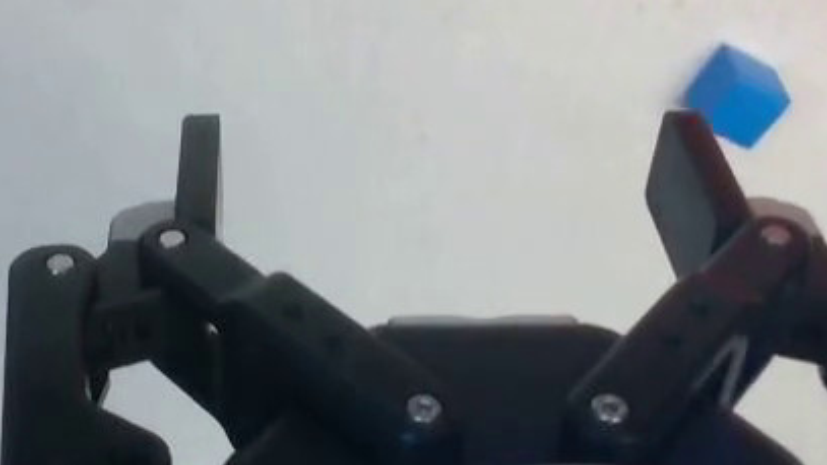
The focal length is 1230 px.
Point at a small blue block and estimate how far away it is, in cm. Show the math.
Position in the image: (738, 94)
Edge pixels: (704, 69), (773, 122)
Size in pixels = sqrt((773 - 704)^2 + (122 - 69)^2) = 87 px
Real size ≈ 3.8 cm
Distance = focal length * real size / size in pixels = 1230 * 3.8 / 87 = 53.7 cm
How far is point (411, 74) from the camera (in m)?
0.567
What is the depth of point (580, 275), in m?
0.641
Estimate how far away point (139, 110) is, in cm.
58.4
